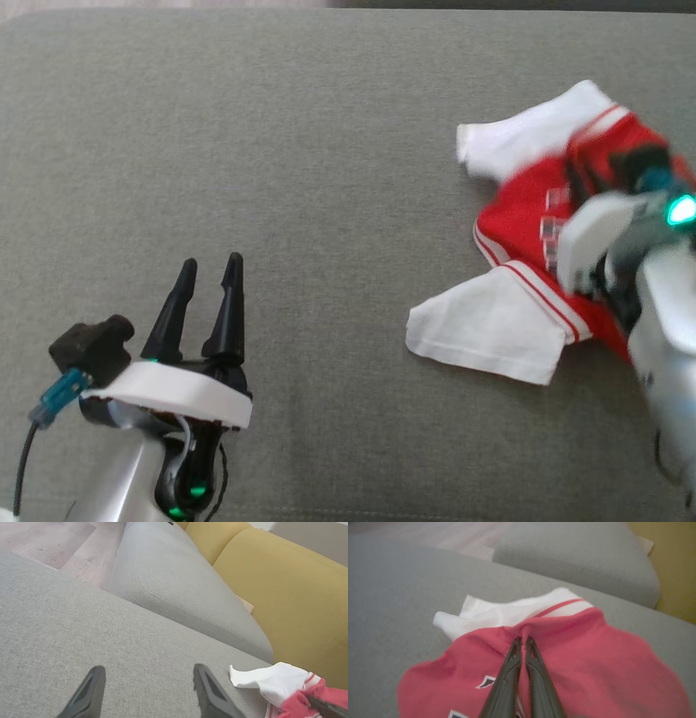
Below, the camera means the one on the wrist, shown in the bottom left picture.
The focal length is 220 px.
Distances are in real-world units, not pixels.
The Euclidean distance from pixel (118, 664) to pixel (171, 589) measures 453 millimetres.
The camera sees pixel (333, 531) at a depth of 1335 millimetres.
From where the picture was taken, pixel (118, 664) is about 232 millimetres away.
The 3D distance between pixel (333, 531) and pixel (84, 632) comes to 1523 millimetres.
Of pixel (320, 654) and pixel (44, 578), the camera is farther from pixel (320, 654).
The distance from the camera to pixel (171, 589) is 661 millimetres.
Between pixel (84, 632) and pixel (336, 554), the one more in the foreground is pixel (84, 632).
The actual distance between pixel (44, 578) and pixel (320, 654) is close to 792 millimetres.
